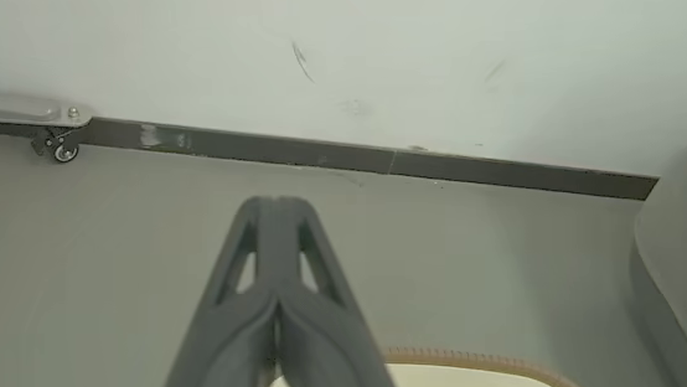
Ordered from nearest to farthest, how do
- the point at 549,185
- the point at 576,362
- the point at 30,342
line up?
the point at 30,342, the point at 576,362, the point at 549,185

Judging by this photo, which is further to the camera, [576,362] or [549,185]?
[549,185]

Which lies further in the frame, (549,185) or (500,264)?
(549,185)

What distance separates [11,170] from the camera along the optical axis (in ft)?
2.649

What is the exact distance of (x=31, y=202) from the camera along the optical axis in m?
0.774

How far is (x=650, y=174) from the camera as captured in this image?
0.990 metres

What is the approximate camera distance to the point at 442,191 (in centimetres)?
93.4

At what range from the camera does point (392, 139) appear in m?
0.921

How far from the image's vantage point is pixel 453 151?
0.943 m

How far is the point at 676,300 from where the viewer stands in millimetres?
677

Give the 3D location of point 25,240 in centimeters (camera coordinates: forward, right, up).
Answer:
(72.7, -39.3, -6.0)

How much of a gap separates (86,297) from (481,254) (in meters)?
0.508

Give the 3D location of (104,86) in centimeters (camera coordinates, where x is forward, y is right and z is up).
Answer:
(82.8, -33.8, 15.1)

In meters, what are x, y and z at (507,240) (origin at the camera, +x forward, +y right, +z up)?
(0.880, 0.227, -0.063)

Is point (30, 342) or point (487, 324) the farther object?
point (487, 324)

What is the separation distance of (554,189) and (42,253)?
0.746 metres

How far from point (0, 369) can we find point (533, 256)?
66.7 cm

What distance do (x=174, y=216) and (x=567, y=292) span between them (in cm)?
52.1

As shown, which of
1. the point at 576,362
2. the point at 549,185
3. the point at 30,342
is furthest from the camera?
the point at 549,185

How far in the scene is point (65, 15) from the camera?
753mm

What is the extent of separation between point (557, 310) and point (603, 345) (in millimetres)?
63

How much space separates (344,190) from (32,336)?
17.82 inches

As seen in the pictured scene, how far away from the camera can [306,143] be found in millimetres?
907
